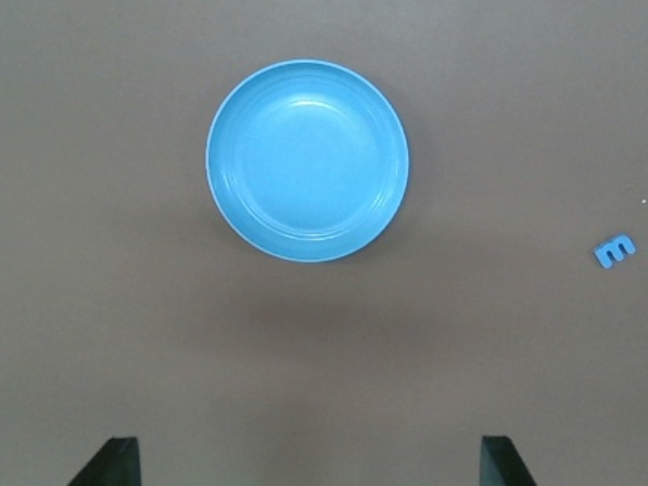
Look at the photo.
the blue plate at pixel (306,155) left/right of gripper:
Left
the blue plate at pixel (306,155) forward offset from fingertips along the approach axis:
42.4 cm
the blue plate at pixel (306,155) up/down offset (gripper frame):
10.0 cm up
